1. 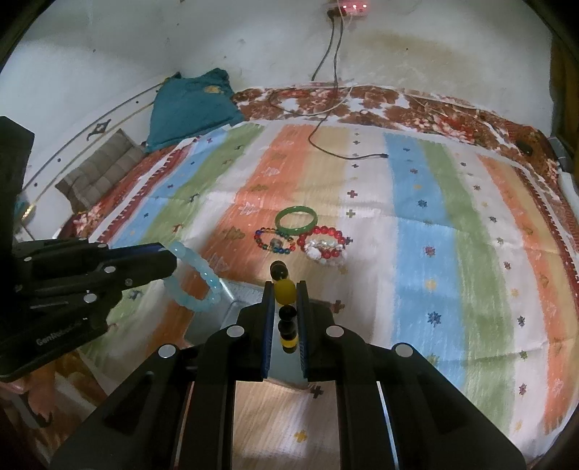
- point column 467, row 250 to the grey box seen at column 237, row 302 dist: 379 mm
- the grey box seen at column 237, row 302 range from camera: 279 mm
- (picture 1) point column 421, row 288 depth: 269 mm
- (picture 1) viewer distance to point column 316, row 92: 810 mm
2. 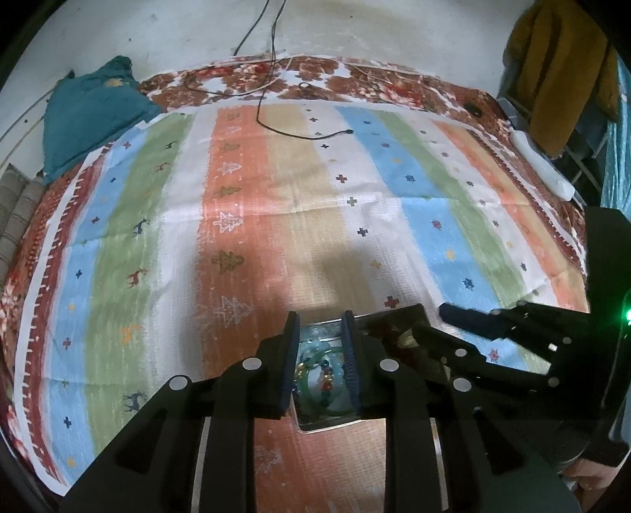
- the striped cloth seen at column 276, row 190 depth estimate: 366 mm
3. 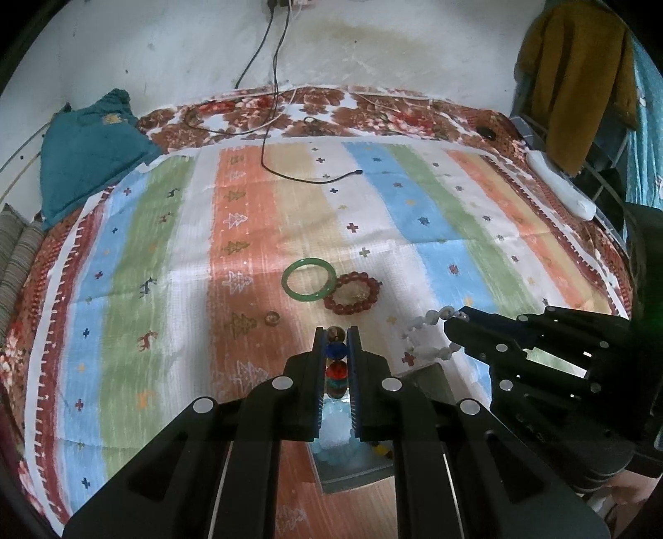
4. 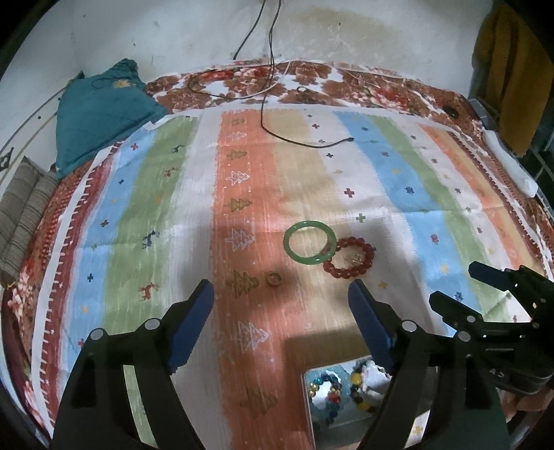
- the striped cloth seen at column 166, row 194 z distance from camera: 336 mm
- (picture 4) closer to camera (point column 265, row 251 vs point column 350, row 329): point column 350, row 329
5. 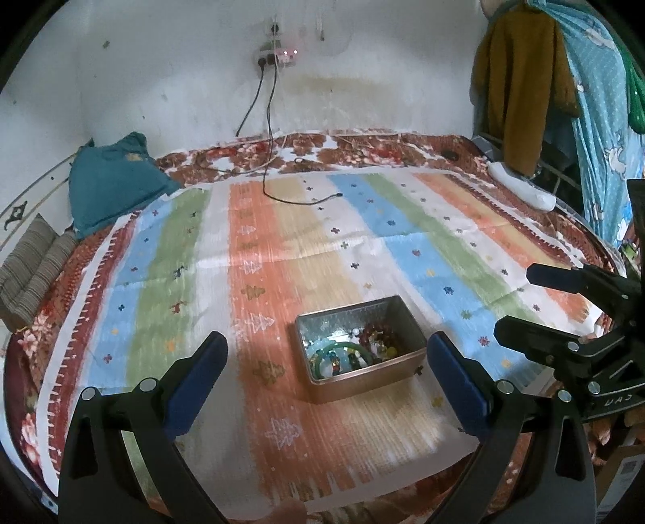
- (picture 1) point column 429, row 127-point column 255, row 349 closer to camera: point column 255, row 349
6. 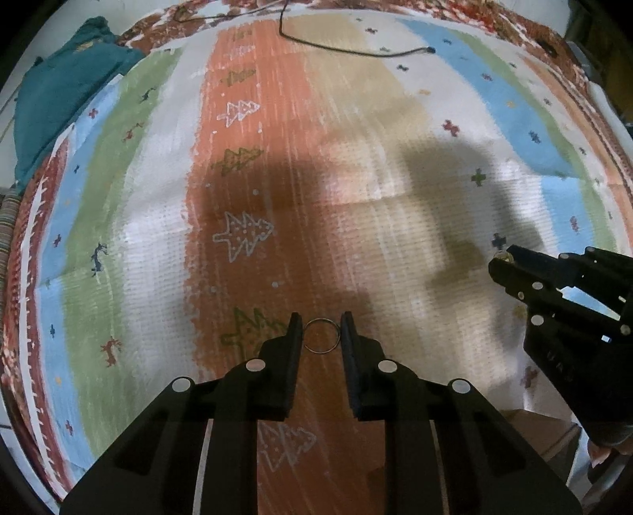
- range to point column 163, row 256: 148 mm
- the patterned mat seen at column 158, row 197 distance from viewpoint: 159 mm
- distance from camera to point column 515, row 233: 151 mm
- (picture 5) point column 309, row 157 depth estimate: 891 mm
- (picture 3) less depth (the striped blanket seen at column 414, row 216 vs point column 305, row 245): point column 305, row 245
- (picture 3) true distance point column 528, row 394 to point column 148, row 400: 341 mm
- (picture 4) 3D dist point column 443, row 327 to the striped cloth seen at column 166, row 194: 498 mm
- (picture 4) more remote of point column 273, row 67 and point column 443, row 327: point column 273, row 67
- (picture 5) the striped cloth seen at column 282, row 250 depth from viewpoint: 480 mm
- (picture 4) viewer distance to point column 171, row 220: 303 mm
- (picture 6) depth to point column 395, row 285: 146 mm
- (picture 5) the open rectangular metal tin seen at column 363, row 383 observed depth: 253 mm
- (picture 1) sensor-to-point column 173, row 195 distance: 489 mm
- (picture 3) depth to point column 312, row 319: 312 mm
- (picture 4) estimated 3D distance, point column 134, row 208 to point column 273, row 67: 728 mm
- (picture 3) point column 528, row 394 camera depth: 79 mm
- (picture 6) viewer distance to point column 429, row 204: 159 mm
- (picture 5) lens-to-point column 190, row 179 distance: 756 mm
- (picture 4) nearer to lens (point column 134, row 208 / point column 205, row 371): point column 205, row 371
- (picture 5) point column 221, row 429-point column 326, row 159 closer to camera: point column 221, row 429
